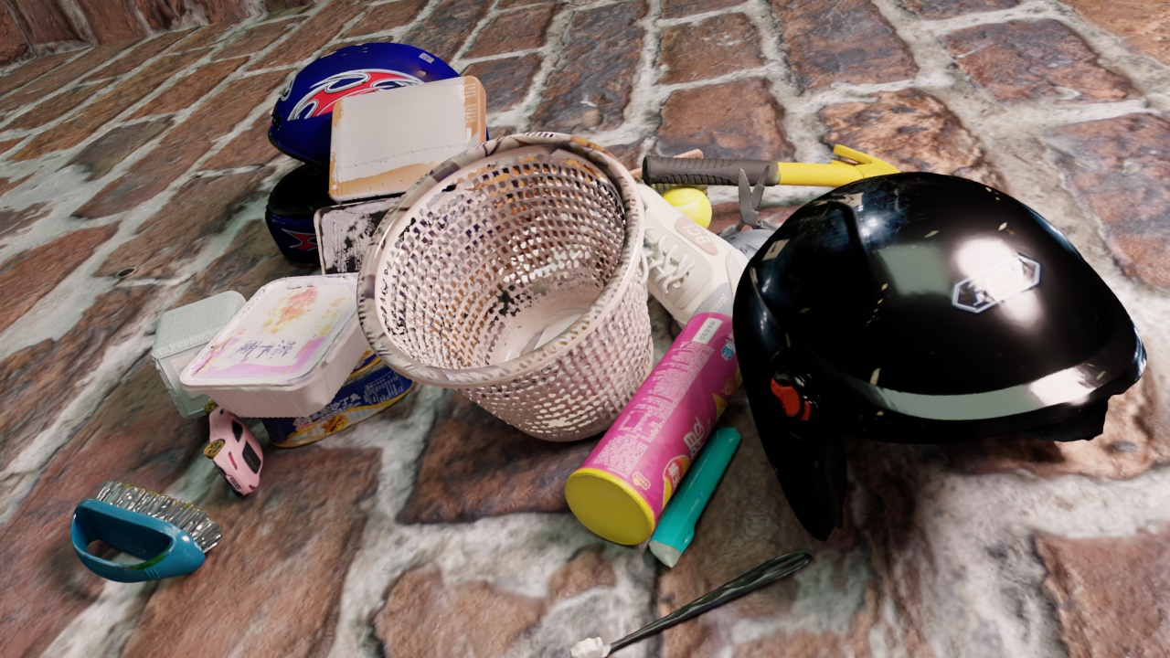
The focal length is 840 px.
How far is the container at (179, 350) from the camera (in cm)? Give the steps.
Edges: (229, 291), (184, 418)
Physical span across the view ≈ 13.6 cm
Apparent span = sqrt((229 - 184)^2 + (418 - 291)^2) = 135 px
Depth = focal length * physical span / apparent span = 840 * 13.6 / 135 = 84.6 cm
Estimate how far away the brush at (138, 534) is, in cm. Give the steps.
Edges: (77, 505), (215, 546)
Physical span across the view ≈ 11.7 cm
Apparent span = sqrt((215 - 77)^2 + (546 - 505)^2) = 144 px
Depth = focal length * physical span / apparent span = 840 * 11.7 / 144 = 68.2 cm
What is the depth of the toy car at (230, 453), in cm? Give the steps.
Edges: (206, 407), (260, 475)
Physical span across the view ≈ 7.8 cm
Apparent span = sqrt((260 - 206)^2 + (475 - 407)^2) = 87 px
Depth = focal length * physical span / apparent span = 840 * 7.8 / 87 = 75.3 cm
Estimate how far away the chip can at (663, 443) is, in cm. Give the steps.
Edges: (723, 314), (596, 534)
Physical span across the view ≈ 20.2 cm
Apparent span = sqrt((723 - 596)^2 + (534 - 314)^2) = 254 px
Depth = focal length * physical span / apparent span = 840 * 20.2 / 254 = 66.8 cm
